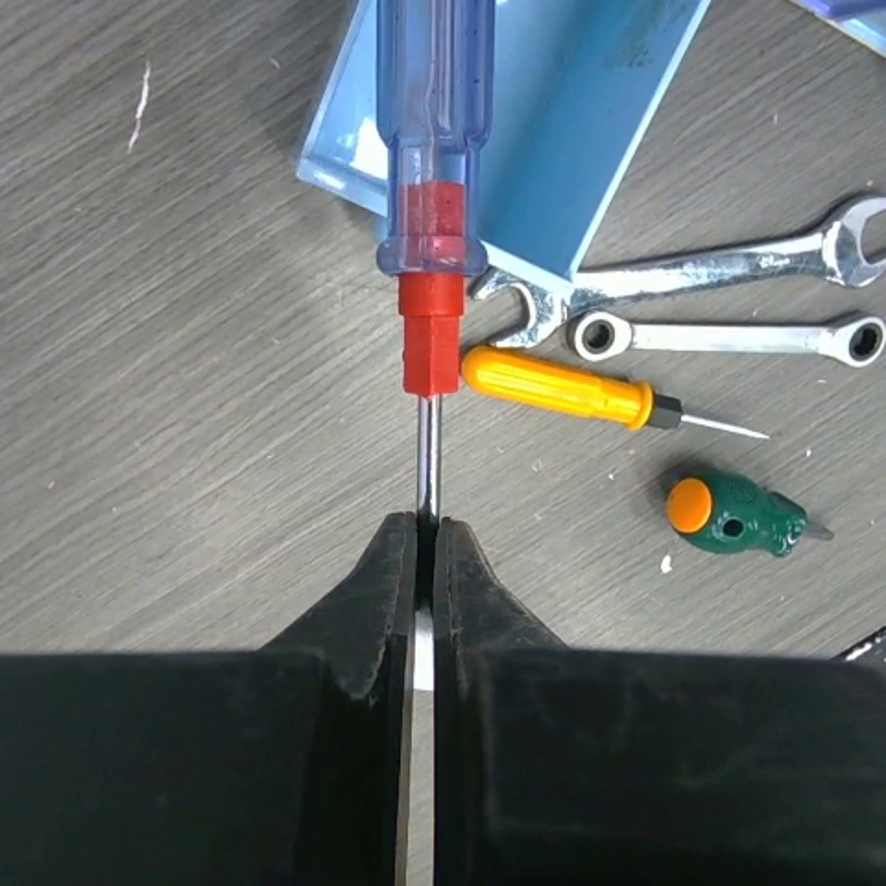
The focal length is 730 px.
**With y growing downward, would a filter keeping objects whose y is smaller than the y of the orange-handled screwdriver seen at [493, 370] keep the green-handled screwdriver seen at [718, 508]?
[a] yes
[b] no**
[b] no

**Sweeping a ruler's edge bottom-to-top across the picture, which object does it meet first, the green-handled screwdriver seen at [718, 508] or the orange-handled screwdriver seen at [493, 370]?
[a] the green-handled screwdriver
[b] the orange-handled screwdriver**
[a] the green-handled screwdriver

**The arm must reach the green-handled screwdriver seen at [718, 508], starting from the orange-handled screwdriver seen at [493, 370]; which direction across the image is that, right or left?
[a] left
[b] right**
[b] right

